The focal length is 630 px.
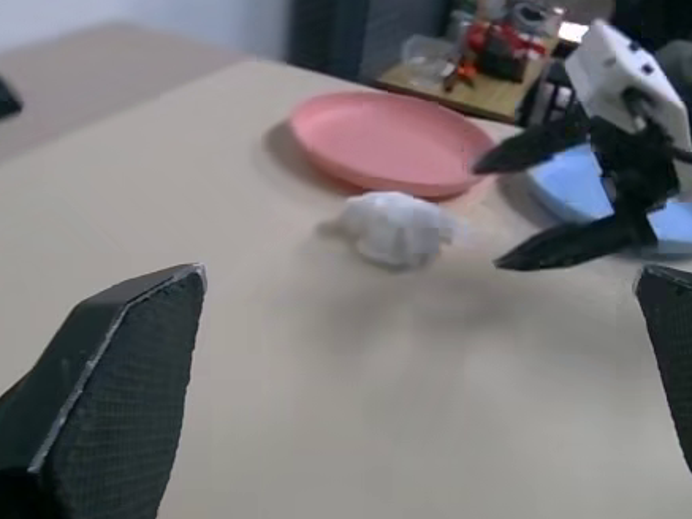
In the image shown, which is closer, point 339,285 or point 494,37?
point 339,285

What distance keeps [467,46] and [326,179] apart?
3.492 feet

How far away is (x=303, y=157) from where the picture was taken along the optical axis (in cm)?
54.9

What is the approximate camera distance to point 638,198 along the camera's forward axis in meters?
0.336

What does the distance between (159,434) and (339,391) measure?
0.248 metres

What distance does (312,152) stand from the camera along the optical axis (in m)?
0.506

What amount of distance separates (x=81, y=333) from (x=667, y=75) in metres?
0.377

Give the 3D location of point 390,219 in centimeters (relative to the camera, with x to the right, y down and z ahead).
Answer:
(3.0, -2.8, 42.9)

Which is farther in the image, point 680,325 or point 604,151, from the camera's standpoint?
point 604,151

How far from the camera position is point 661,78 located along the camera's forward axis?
0.995 feet

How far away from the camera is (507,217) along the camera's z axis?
509mm

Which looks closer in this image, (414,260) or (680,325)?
(680,325)

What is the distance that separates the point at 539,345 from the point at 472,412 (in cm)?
7.8

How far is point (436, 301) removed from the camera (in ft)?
1.319

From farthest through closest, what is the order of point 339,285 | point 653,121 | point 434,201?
point 434,201, point 339,285, point 653,121

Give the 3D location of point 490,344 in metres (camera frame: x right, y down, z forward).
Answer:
(0.086, 0.051, 0.375)

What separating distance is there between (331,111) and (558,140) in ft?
0.954

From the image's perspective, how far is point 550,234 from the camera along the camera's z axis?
1.129 feet

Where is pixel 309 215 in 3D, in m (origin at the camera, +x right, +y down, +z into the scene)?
(-0.027, -0.032, 0.468)

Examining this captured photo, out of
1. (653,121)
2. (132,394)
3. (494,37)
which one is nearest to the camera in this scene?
(132,394)

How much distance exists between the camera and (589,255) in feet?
1.114

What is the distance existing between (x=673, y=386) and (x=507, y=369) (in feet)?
0.898

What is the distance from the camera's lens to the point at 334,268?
1.372 feet
